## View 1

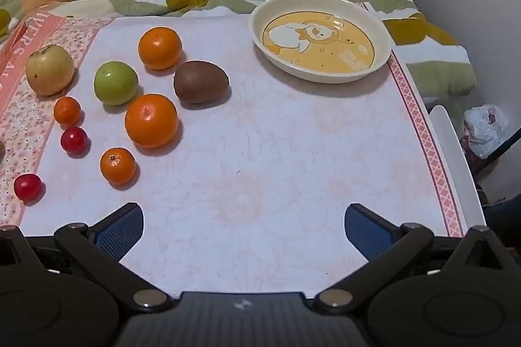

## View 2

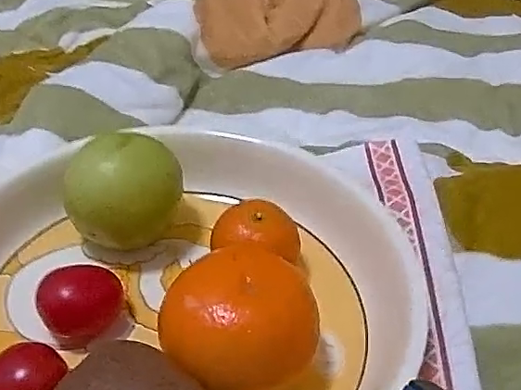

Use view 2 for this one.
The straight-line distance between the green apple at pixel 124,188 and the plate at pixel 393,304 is 118 millimeters.
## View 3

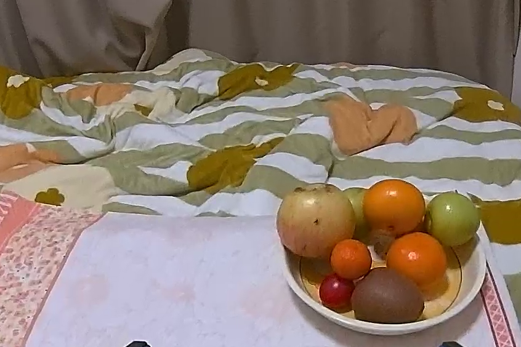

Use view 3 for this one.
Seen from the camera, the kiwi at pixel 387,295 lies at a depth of 376 millimeters.
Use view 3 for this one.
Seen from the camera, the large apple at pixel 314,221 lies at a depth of 398 millimeters.
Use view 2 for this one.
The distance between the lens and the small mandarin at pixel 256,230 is 277 millimeters.
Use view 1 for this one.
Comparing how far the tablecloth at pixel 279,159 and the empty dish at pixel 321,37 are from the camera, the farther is the empty dish.
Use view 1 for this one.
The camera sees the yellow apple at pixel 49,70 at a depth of 358 millimeters.
